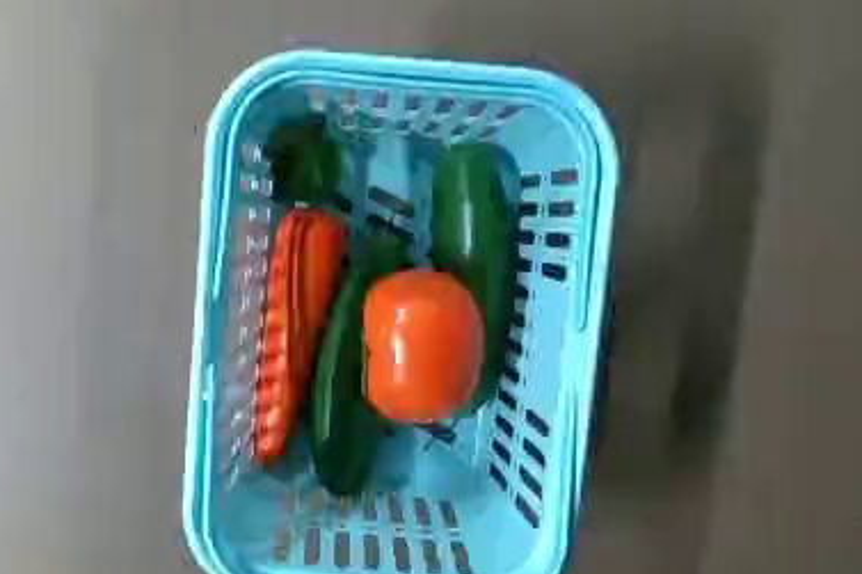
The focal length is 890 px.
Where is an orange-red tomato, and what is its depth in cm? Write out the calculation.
Location: (424, 321)
Edges: (424, 270), (424, 421)
Apparent size = 421 - 270 = 151 px
Actual size ≈ 8.4 cm
Depth = focal length * actual size / apparent size = 890 * 8.4 / 151 = 49.5 cm
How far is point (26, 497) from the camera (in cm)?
60.0
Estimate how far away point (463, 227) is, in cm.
53.9
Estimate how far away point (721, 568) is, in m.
0.610
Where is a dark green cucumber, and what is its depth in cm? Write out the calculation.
Location: (348, 431)
Edges: (339, 495), (371, 234)
Apparent size = sqrt((371 - 339)^2 + (495 - 234)^2) = 263 px
Actual size ≈ 16.5 cm
Depth = focal length * actual size / apparent size = 890 * 16.5 / 263 = 55.8 cm
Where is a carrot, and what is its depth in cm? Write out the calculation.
Location: (307, 259)
Edges: (262, 463), (318, 210)
Apparent size = sqrt((318 - 262)^2 + (463 - 210)^2) = 259 px
Actual size ≈ 16.7 cm
Depth = focal length * actual size / apparent size = 890 * 16.7 / 259 = 57.4 cm
